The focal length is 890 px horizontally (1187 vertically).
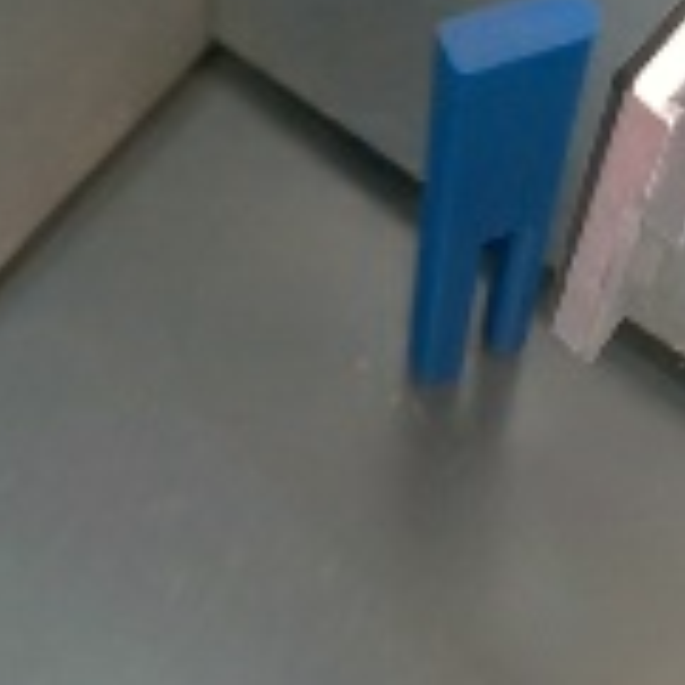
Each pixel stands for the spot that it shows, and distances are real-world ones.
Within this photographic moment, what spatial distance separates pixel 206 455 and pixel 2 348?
0.075m

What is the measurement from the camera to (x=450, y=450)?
0.274 meters

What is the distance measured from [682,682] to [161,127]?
8.82 inches

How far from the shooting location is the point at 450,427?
0.909 feet

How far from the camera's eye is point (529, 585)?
255mm

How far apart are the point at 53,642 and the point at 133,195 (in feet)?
0.407

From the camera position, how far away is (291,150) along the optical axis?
1.076 ft

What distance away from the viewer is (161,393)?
28.1cm

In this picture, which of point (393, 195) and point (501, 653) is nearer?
point (501, 653)

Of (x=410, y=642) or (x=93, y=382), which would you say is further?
(x=93, y=382)

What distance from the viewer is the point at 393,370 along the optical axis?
0.286 meters

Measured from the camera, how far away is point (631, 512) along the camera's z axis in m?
0.265

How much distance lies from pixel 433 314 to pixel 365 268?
0.168ft

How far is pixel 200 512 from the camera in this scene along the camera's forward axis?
26.3 cm

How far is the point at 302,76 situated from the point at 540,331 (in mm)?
111

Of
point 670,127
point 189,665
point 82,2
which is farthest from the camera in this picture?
point 82,2

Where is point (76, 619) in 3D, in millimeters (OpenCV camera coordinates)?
(-74, 57, 249)

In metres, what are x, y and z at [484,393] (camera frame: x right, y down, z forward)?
(0.045, 0.012, 0.283)

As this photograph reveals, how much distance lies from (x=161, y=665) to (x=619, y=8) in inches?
7.98

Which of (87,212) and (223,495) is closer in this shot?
(223,495)

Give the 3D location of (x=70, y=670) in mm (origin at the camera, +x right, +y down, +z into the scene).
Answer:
(-73, 66, 242)

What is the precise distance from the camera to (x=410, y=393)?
283 mm

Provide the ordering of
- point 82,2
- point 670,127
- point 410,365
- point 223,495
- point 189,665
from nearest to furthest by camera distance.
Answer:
1. point 670,127
2. point 189,665
3. point 223,495
4. point 410,365
5. point 82,2
